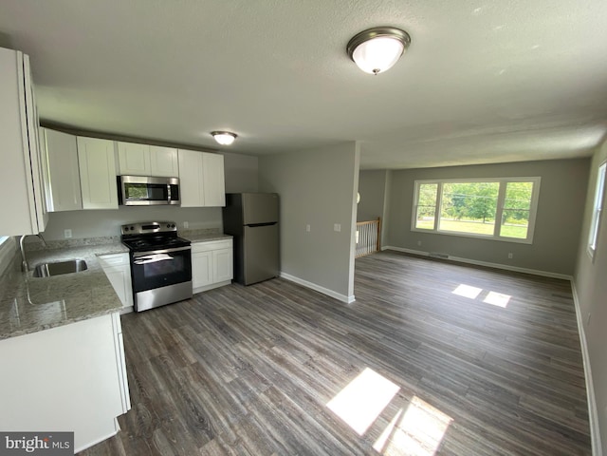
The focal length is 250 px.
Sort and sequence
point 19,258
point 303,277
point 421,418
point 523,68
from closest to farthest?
point 523,68 → point 421,418 → point 19,258 → point 303,277

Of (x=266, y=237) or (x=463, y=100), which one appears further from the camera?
(x=266, y=237)

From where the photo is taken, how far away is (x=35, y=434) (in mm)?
1479

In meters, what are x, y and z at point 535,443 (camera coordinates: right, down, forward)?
(1.63, 1.51, 1.73)

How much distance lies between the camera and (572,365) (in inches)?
100

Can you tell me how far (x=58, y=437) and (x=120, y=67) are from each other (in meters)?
2.35

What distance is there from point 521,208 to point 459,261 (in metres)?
1.78

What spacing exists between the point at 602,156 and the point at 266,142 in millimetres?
4704

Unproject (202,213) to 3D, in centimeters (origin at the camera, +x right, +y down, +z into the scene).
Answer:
(-188, -27, 460)

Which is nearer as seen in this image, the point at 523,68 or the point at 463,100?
the point at 523,68

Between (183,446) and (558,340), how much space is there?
4.10 metres

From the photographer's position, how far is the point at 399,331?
312 centimetres

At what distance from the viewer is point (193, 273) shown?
3994mm

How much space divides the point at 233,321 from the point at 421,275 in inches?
159

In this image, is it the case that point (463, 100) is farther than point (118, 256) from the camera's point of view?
No

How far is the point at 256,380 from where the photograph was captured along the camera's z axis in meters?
2.27

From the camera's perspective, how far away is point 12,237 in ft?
8.24

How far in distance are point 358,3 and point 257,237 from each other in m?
3.83

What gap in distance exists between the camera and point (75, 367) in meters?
1.57

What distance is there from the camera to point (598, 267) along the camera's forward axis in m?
2.61

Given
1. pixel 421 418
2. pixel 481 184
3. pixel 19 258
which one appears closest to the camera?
pixel 421 418

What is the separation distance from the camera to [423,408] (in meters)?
2.01

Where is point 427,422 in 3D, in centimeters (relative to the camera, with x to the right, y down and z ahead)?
(94, 148, 188)
